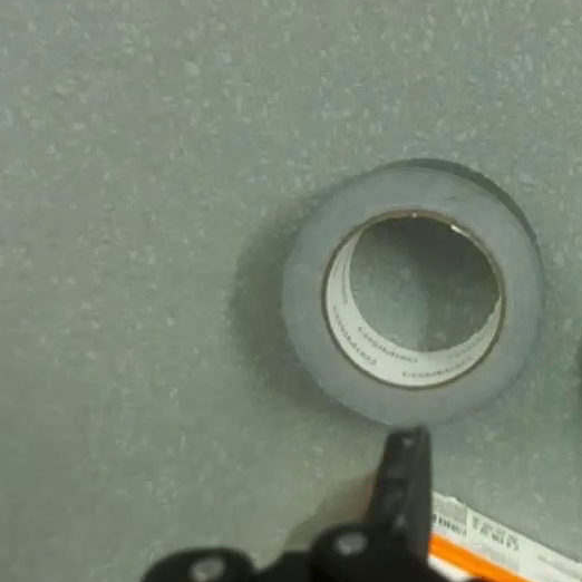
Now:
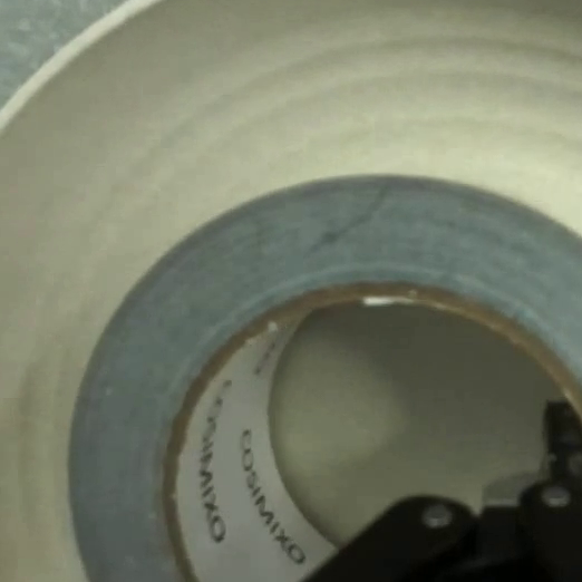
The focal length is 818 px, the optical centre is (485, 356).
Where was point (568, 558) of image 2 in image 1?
on the gripper
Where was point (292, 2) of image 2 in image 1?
out of view
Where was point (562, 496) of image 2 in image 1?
on the gripper
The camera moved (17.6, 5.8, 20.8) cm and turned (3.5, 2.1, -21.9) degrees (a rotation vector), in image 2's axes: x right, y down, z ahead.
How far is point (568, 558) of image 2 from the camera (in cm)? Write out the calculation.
Match in image 1: it moves with the camera, so can't triangulate
Estimated depth ≈ 10.4 cm
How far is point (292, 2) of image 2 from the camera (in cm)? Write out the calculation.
Match in image 1: out of view, so can't triangulate
Estimated depth ≈ 16.4 cm
